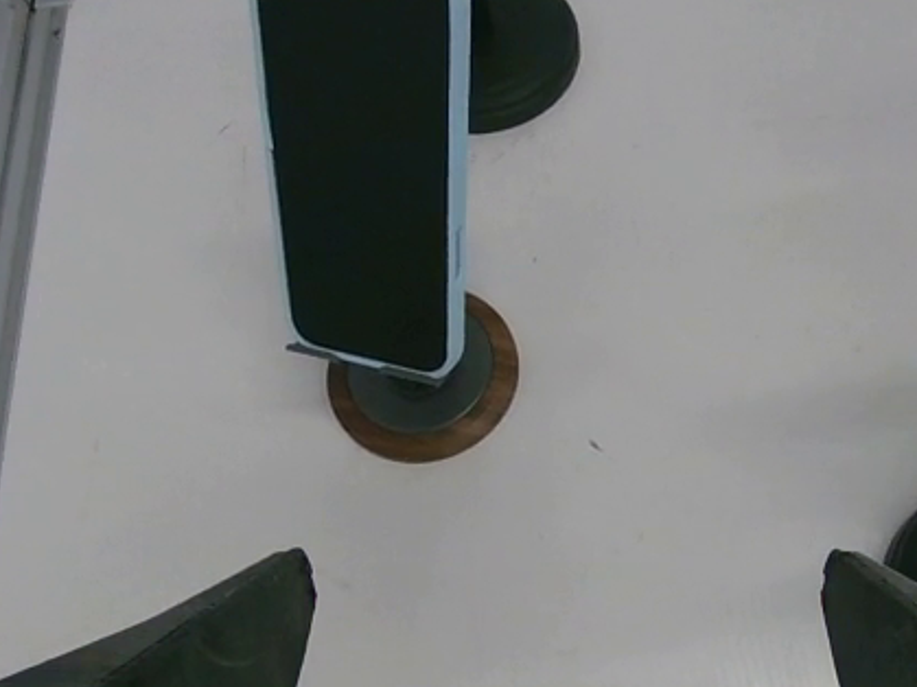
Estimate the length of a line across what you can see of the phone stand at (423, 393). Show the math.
Real size ≈ 8.9 cm
Edges: (349, 431), (515, 348)
Size in pixels = sqrt((515 - 349)^2 + (431 - 348)^2) = 186 px
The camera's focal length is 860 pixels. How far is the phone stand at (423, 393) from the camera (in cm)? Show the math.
Depth = focal length * real size / size in pixels = 860 * 8.9 / 186 = 41.2 cm
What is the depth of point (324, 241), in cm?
32.2
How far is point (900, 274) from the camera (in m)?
0.424
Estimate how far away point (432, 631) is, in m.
0.378
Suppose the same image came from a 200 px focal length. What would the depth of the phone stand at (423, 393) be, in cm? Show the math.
Depth = focal length * real size / size in pixels = 200 * 8.9 / 186 = 9.6 cm
